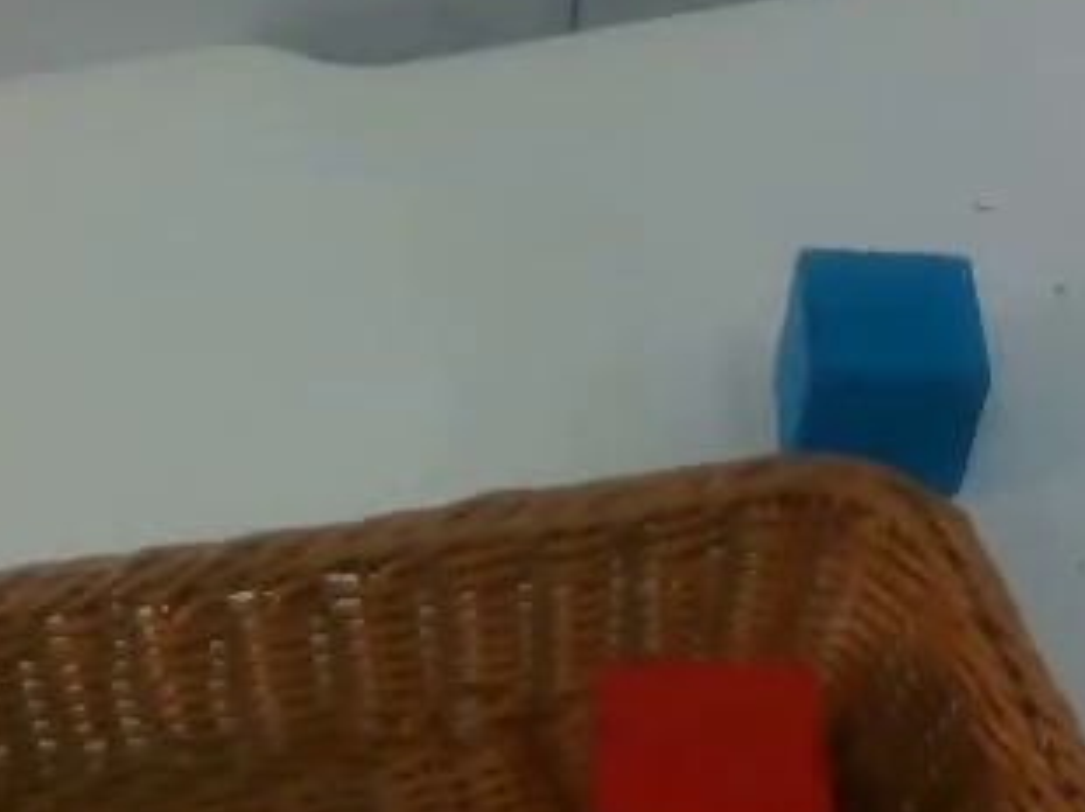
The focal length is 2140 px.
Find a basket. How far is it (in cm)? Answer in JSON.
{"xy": [337, 708], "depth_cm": 52.6}
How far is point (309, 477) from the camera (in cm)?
61.4
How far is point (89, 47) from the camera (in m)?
0.749
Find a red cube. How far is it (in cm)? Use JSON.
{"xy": [708, 768], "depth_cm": 46.7}
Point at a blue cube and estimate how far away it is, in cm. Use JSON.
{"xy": [880, 355], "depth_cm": 58.0}
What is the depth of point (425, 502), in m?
0.607
